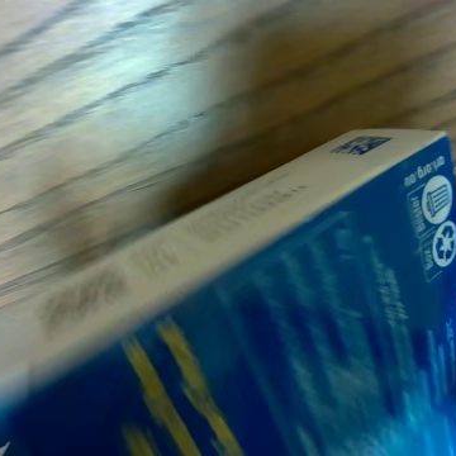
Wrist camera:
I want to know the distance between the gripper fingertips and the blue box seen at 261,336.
3.9 cm.
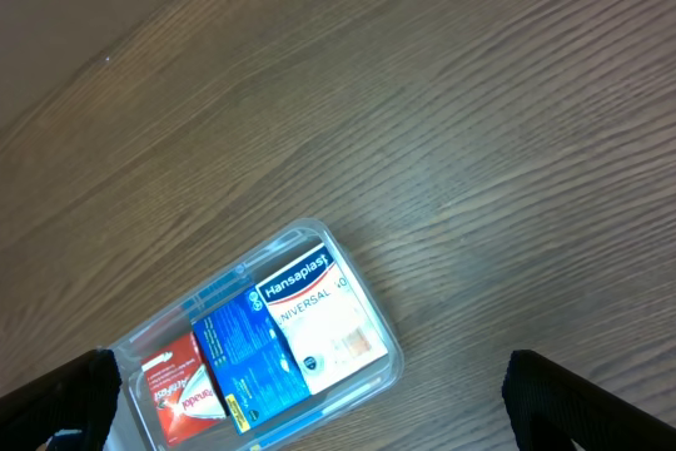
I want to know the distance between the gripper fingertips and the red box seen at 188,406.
34.4 cm.
